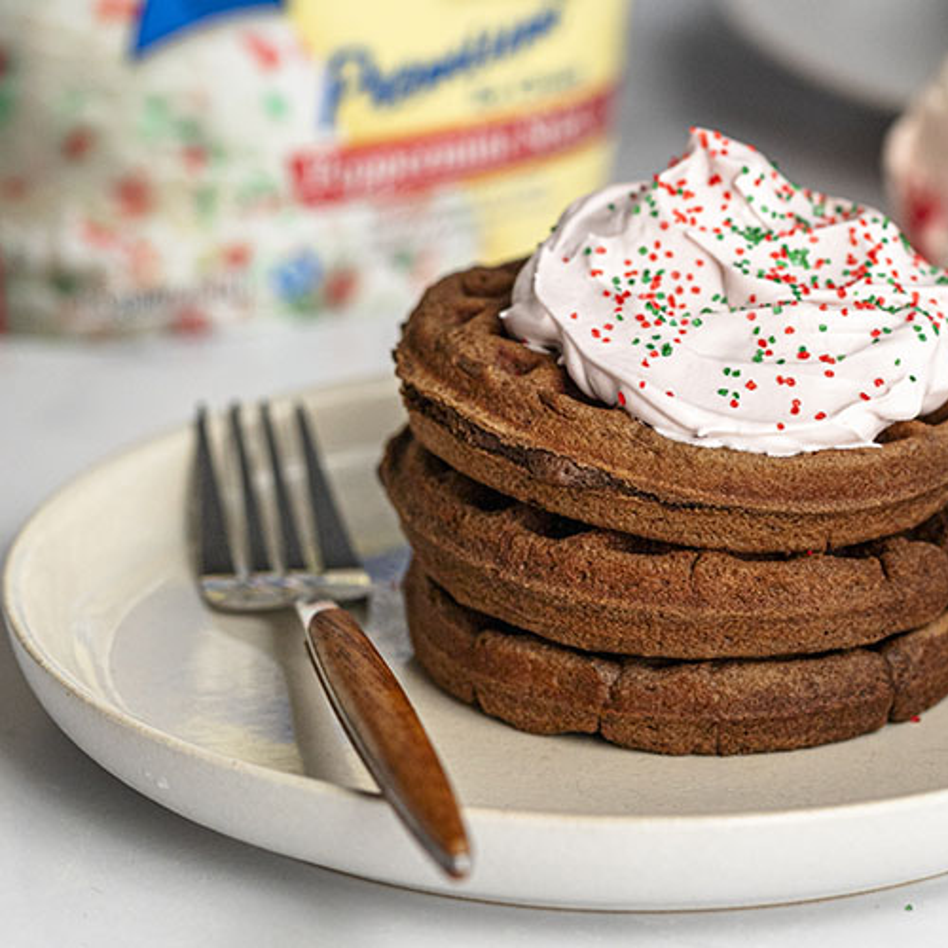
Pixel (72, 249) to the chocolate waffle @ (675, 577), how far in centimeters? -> approximately 25.7 cm
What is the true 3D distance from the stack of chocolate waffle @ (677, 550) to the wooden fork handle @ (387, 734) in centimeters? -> approximately 6.7 cm
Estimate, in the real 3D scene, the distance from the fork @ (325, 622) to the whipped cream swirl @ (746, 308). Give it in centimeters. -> approximately 8.8 cm
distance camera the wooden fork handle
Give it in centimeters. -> approximately 39.4 cm
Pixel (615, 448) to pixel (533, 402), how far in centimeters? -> approximately 1.6 cm
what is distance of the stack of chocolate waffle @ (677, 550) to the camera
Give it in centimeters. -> approximately 43.8 cm
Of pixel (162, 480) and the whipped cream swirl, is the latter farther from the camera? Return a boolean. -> false
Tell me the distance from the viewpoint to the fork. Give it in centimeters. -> approximately 43.9 cm
